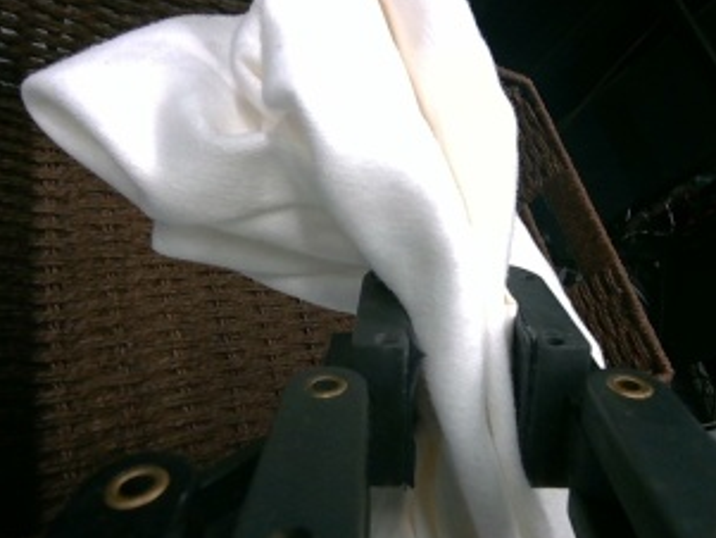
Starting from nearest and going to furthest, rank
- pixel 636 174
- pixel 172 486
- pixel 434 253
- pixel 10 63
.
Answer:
pixel 172 486 → pixel 434 253 → pixel 10 63 → pixel 636 174

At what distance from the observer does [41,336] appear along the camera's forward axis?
0.859ft

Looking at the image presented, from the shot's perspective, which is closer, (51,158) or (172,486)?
(172,486)

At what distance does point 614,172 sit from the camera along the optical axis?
1.425 meters

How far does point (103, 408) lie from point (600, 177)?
4.882 ft

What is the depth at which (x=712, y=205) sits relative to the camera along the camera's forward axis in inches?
61.42

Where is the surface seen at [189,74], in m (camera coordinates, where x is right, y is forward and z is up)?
(-0.029, 0.093, 0.034)

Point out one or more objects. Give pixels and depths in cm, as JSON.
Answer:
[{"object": "cloth", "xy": [379, 179], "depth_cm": 8.2}]

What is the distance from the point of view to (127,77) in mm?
90

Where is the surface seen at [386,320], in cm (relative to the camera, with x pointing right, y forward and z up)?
(0.5, 8.4, -0.8)

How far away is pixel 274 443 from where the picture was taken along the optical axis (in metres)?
0.059

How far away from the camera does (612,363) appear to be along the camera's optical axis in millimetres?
342

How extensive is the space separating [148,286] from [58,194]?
0.070 meters

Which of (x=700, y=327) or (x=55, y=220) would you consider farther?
(x=700, y=327)

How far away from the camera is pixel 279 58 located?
86mm

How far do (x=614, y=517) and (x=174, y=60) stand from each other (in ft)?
0.325

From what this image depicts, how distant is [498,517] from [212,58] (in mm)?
93

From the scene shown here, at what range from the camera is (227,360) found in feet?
0.984
